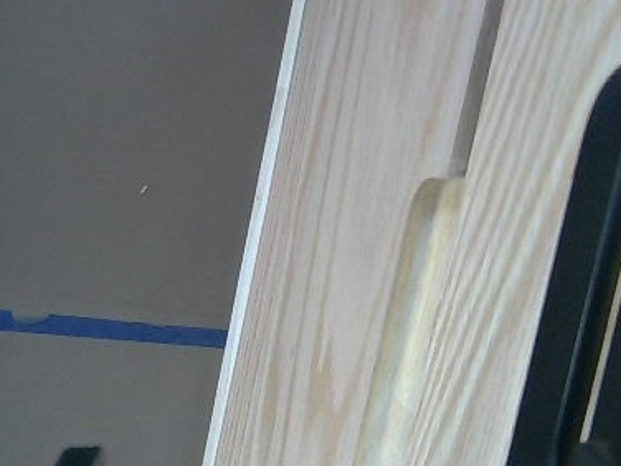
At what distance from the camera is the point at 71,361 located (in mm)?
365

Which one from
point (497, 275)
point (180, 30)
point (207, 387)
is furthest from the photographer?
point (207, 387)

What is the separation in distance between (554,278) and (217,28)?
0.26 metres

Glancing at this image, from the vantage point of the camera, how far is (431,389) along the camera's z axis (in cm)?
24.1

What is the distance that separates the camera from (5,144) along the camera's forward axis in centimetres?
34.3

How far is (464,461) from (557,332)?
0.08 metres

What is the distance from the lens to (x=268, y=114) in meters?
0.40

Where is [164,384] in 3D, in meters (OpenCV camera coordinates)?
(-0.074, 0.077, 0.387)

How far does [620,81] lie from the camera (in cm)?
15.9

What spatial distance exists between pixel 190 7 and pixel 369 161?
129mm

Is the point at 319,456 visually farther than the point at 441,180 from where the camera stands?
Yes

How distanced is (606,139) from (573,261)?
25 mm

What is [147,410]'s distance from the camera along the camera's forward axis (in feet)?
1.26

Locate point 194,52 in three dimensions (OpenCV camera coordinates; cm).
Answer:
(-5.6, -8.6, 37.4)

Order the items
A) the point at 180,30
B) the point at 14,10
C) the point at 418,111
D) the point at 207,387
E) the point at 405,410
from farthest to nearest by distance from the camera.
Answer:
the point at 207,387 → the point at 180,30 → the point at 14,10 → the point at 418,111 → the point at 405,410

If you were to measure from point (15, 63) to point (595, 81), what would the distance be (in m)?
0.25

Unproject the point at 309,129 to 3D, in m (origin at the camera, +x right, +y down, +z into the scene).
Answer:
(-0.001, -0.047, 0.357)

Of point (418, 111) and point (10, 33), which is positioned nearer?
point (418, 111)

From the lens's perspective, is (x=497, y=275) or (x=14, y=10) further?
(x=14, y=10)

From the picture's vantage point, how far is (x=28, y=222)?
0.35 meters

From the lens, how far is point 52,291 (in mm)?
358

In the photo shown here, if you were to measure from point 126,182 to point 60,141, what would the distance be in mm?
35

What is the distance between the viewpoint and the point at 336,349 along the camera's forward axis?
302mm
